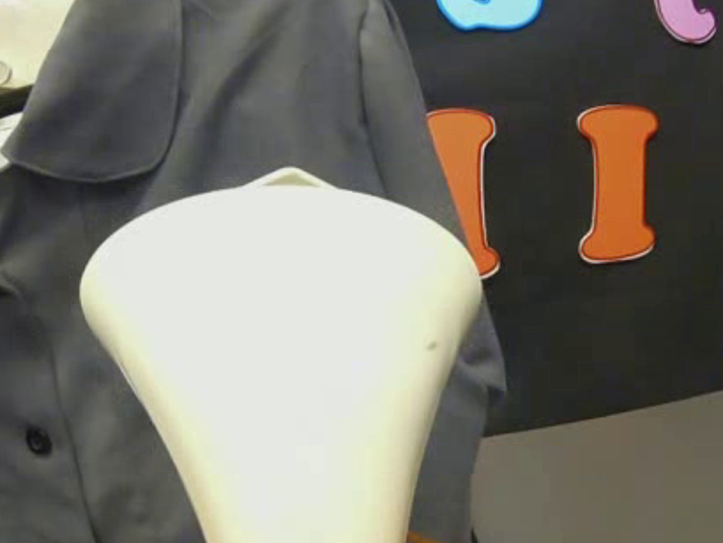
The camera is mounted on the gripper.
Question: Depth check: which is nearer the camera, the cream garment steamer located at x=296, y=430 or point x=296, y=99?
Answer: the cream garment steamer located at x=296, y=430

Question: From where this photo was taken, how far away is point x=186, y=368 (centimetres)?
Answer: It's roughly 11.8cm from the lens.

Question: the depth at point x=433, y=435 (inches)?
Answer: Close to 10.3in.

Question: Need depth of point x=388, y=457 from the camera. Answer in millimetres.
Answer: It's about 119mm away.

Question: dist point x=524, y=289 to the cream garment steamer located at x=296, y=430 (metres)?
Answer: Around 0.986m.

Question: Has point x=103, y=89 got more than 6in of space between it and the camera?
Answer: Yes

